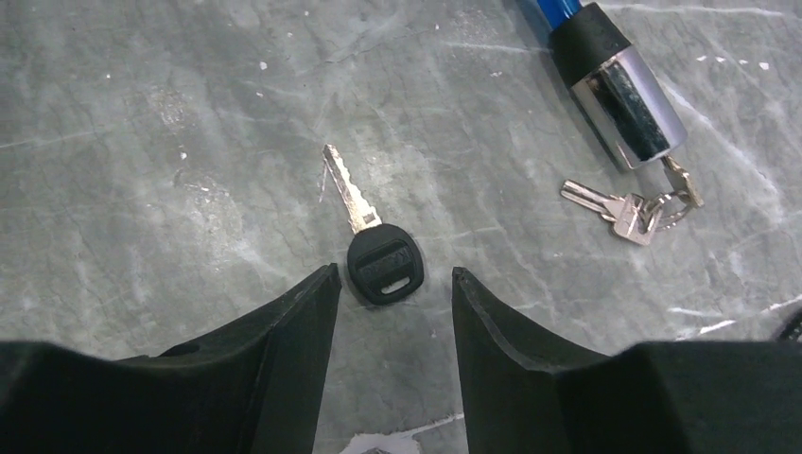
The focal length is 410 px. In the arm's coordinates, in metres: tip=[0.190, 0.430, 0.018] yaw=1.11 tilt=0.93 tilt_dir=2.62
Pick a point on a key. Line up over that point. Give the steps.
Key: at (382, 259)
Where the gripper would land: (392, 276)
Error right in the image ≈ -0.004 m
Error up in the image ≈ 0.006 m
Image right, in the arm's axes = (cos(yaw), sin(yaw)) = (cos(1.11), sin(1.11)) = (0.445, 0.896)
Image up, in the arm's axes = (-sin(yaw), cos(yaw)) = (-0.896, 0.445)
Move = error right × image right + error up × image up = -0.004 × (0.445, 0.896) + 0.006 × (-0.896, 0.445) = (-0.007, -0.001) m
New position = tip + move = (0.190, 0.430) + (-0.007, -0.001) = (0.183, 0.429) m
Length of the move = √((-0.007)² + (-0.001)²) = 0.007 m
Lined up to begin with (within 0.02 m)? 0.007 < 0.02, so yes
